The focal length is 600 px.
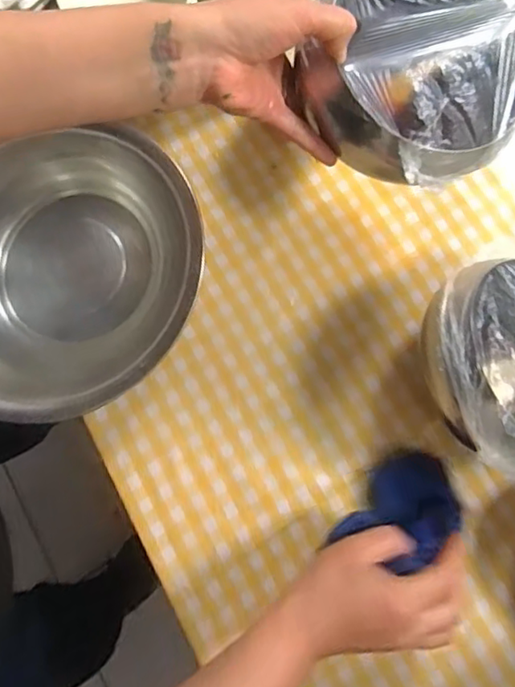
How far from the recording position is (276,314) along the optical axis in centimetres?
62.8

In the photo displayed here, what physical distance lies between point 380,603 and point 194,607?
189 mm

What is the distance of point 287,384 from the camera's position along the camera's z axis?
24.58 inches

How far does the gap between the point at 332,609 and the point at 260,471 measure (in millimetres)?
142

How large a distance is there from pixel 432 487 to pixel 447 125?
0.345m

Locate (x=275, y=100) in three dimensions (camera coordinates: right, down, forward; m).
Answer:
(0.012, -0.171, 0.383)

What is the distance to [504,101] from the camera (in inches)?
14.76

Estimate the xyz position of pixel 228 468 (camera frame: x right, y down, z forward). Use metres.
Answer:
(-0.026, 0.100, 0.634)

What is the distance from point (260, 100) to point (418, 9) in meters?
0.132

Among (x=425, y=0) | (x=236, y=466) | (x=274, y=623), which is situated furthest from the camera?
(x=236, y=466)

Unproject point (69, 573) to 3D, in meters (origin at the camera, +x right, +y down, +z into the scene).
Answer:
(-0.324, 0.356, 1.232)

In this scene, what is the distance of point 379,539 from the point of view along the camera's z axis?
21.99 inches

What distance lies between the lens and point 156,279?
605mm

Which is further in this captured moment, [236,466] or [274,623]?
[236,466]

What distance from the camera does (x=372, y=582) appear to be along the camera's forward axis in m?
0.531

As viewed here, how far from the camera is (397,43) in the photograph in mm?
363

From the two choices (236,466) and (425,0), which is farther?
(236,466)

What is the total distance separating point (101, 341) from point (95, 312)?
38 mm

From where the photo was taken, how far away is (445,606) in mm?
543

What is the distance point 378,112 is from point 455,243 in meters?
0.295

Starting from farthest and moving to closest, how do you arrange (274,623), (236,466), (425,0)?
1. (236,466)
2. (274,623)
3. (425,0)

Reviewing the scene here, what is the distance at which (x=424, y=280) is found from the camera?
623 millimetres
